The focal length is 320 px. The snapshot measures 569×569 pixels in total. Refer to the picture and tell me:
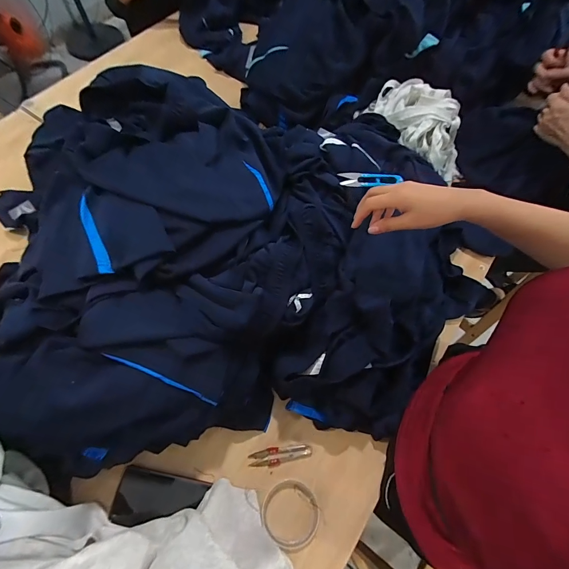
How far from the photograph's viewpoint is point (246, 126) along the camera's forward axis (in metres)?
0.606

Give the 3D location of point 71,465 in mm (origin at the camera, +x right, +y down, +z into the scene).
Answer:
(-304, 258, 456)

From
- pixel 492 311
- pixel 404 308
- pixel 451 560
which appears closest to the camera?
pixel 451 560

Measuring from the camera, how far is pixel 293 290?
1.640 feet

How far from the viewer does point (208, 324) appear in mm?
437

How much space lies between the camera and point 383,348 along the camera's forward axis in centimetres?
49.9

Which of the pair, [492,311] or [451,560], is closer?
[451,560]

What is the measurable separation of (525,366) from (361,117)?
643 millimetres

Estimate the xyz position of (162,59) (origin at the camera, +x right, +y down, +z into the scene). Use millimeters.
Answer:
(-371, -685, 974)

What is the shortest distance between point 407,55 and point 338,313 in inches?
24.49

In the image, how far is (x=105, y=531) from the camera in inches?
17.97

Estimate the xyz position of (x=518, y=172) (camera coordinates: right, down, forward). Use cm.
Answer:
(54.0, -25.8, 73.6)

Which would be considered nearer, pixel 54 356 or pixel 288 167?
pixel 54 356

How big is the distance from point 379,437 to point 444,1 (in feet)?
3.097

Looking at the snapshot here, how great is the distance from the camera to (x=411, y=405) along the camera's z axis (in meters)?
0.472

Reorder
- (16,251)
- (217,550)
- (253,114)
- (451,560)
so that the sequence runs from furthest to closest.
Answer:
(253,114)
(16,251)
(217,550)
(451,560)

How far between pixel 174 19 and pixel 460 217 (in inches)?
45.48

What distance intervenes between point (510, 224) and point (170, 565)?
0.605 meters

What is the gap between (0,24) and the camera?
174.0 cm

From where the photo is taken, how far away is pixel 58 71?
7.037 ft

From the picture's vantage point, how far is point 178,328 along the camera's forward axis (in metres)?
0.432

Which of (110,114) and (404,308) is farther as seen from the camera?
(110,114)

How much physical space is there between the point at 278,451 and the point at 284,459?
0.62 inches
